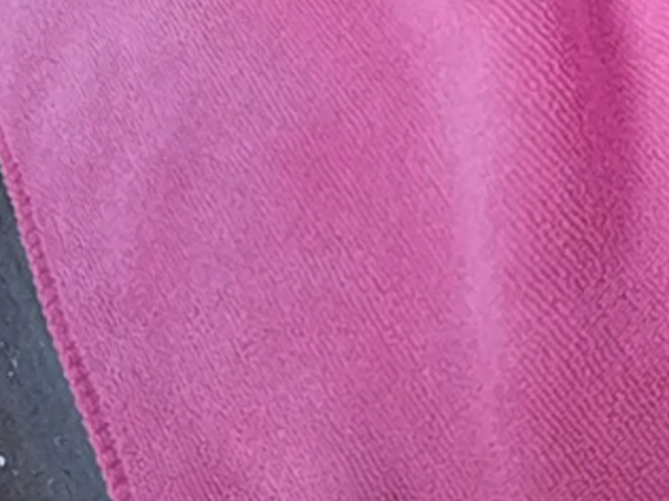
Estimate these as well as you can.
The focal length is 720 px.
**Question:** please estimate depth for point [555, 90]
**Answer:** about 10 centimetres

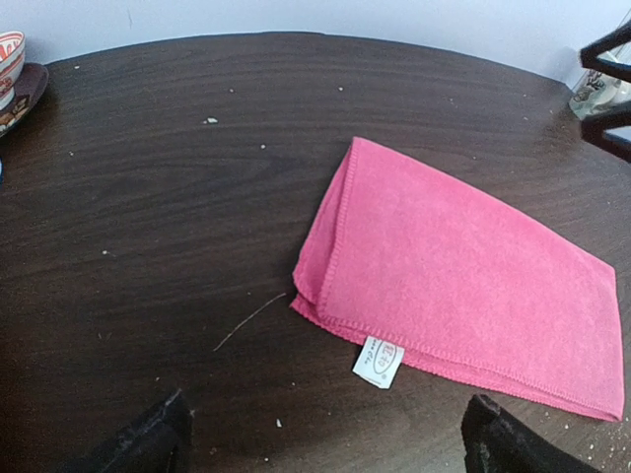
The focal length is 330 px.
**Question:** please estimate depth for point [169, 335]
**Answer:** about 17 centimetres

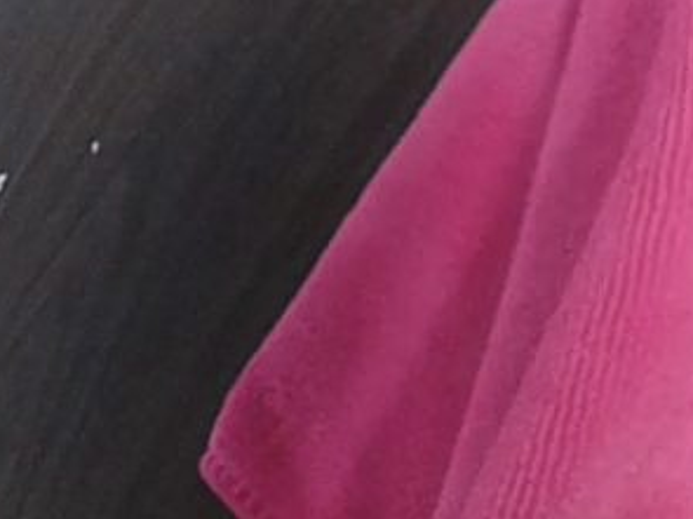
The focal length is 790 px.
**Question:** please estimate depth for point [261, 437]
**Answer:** about 15 centimetres

